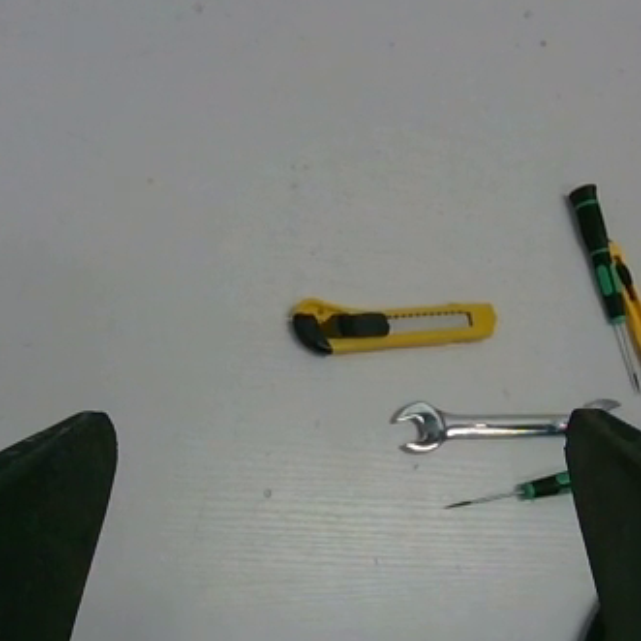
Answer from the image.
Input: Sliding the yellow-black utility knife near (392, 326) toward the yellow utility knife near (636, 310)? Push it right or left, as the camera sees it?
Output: right
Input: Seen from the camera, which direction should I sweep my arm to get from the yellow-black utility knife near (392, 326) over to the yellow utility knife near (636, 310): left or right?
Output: right
